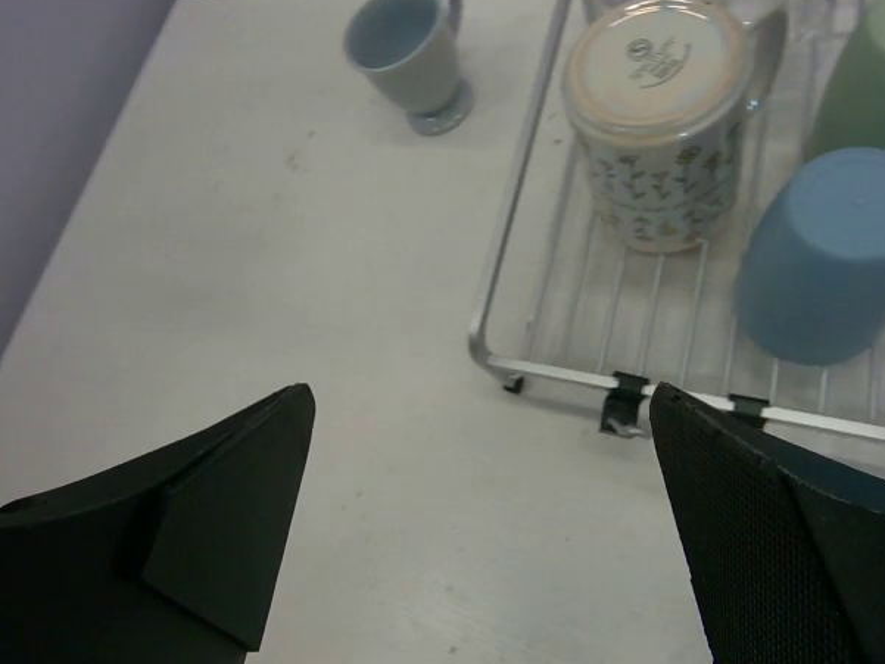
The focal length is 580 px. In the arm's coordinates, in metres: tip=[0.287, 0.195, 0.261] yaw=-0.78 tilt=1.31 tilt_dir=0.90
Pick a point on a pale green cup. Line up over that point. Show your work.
Pale green cup: pixel (881, 103)
Spot straight below the gripper: (630, 495)
Gap right in the image ~ 0.148 m
Gap up in the image ~ 0.148 m
Image right, in the arm's axes = (cos(yaw), sin(yaw)) = (cos(-0.78), sin(-0.78)) = (0.711, -0.703)
Image up, in the arm's axes = (-sin(yaw), cos(yaw)) = (0.703, 0.711)
Move = gap right * image right + gap up * image up = 0.148 * (0.711, -0.703) + 0.148 * (0.703, 0.711) = (0.209, 0.001) m
Goal = tip + move = (0.287, 0.195) + (0.209, 0.001) = (0.496, 0.196) m
Length of the move = sqrt(0.209**2 + 0.001**2) = 0.209 m
Lined up before the move (within 0.02 m)? 0.209 >= 0.02, so no
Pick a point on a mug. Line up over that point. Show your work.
Mug: pixel (401, 37)
Spot straight below the gripper: (630, 495)
Gap right in the image ~ -0.135 m
Gap up in the image ~ 0.360 m
Image right, in the arm's axes = (cos(yaw), sin(yaw)) = (cos(-0.78), sin(-0.78)) = (0.711, -0.703)
Image up, in the arm's axes = (-sin(yaw), cos(yaw)) = (0.703, 0.711)
Move = gap right * image right + gap up * image up = -0.135 * (0.711, -0.703) + 0.360 * (0.703, 0.711) = (0.157, 0.351) m
Goal = tip + move = (0.287, 0.195) + (0.157, 0.351) = (0.444, 0.546) m
Length of the move = sqrt(0.157**2 + 0.351**2) = 0.385 m
Lined up before the move (within 0.02 m)? 0.385 >= 0.02, so no
